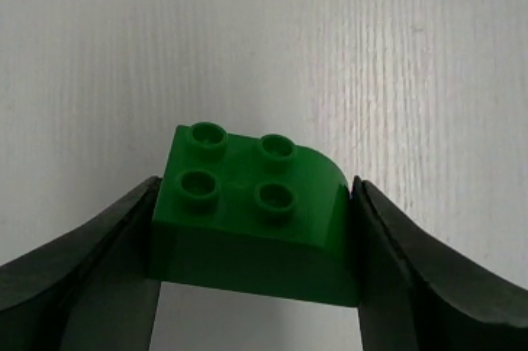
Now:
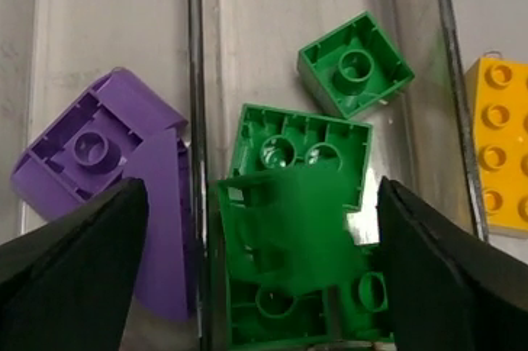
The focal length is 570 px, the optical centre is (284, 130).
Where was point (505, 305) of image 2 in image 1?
on the gripper
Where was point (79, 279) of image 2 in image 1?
on the gripper
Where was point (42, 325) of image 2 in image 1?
on the gripper
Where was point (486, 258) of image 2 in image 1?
on the gripper
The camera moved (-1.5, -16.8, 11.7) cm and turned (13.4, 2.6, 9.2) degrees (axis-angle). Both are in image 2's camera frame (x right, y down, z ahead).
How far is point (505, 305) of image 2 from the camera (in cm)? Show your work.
In image 1: it moves with the camera, so can't triangulate
Depth ≈ 7.2 cm
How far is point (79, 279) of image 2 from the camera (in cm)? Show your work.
In image 1: it moves with the camera, so can't triangulate
Depth ≈ 10.2 cm
